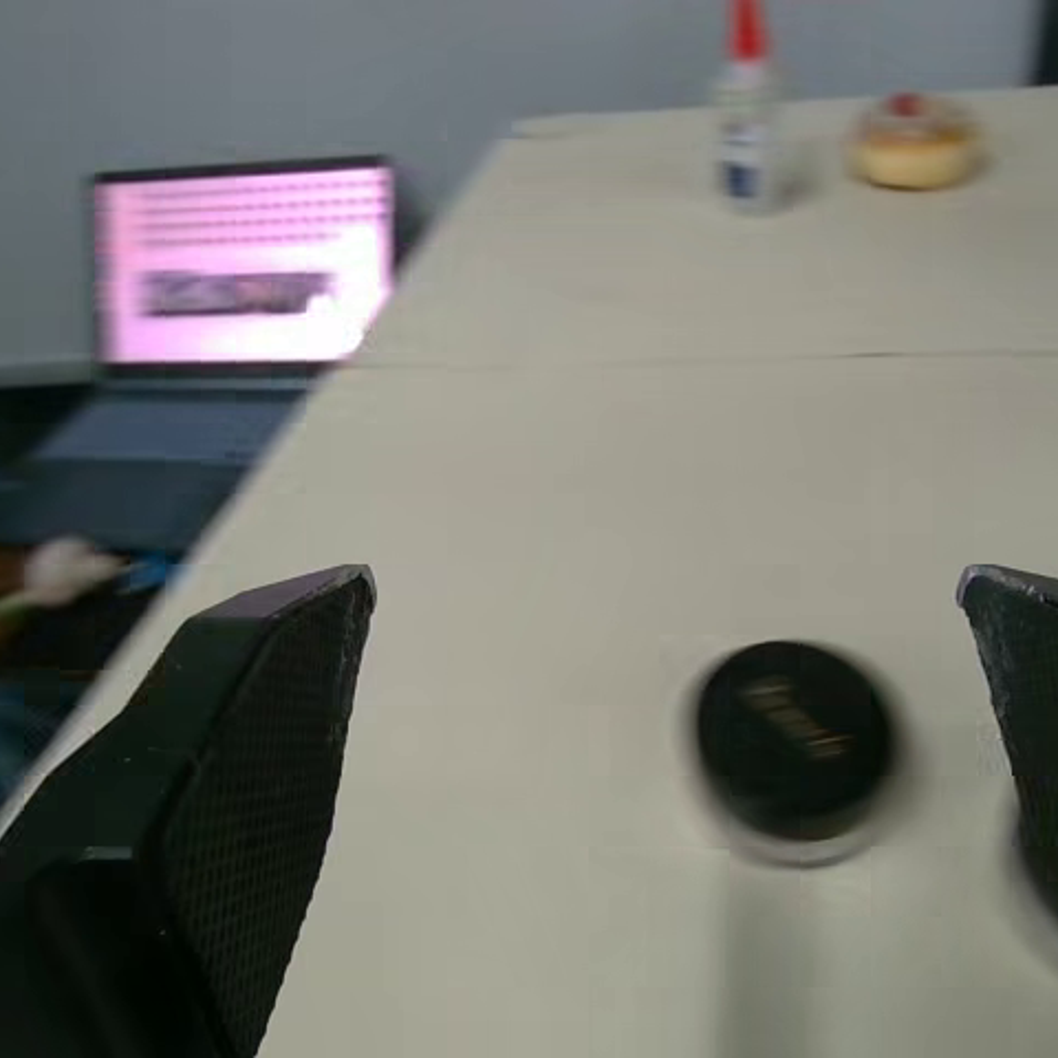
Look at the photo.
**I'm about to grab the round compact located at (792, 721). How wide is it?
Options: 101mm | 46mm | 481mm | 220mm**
46mm

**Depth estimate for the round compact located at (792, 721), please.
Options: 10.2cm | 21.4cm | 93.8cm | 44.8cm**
21.4cm

